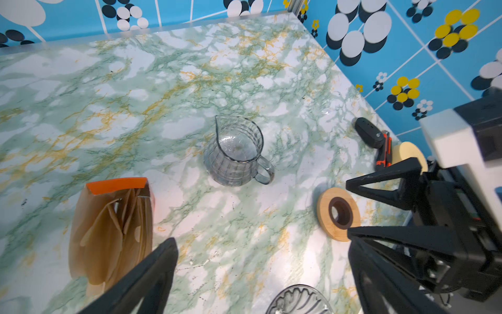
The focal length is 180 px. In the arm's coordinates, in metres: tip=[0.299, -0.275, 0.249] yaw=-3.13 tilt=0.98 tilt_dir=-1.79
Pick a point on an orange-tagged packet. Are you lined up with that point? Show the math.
Orange-tagged packet: pixel (114, 231)
Where the gripper would land, going straight down: (214, 245)
Error right in the image ≈ -0.117 m
Error up in the image ≈ 0.014 m
Image right, in the arm's axes = (cos(yaw), sin(yaw)) = (cos(-3.13), sin(-3.13)) = (-1.000, -0.012)
Image up, in the arm's axes = (-sin(yaw), cos(yaw)) = (0.012, -1.000)
Move = error right × image right + error up × image up = -0.117 × (-1.000, -0.012) + 0.014 × (0.012, -1.000) = (0.117, -0.013) m
Target = tip + move = (0.299, -0.275) + (0.117, -0.013) = (0.416, -0.288) m
Length of the move = √(0.117² + (-0.013)²) = 0.118 m
Lined up (within 0.02 m)? 0.118 ≥ 0.02, so no
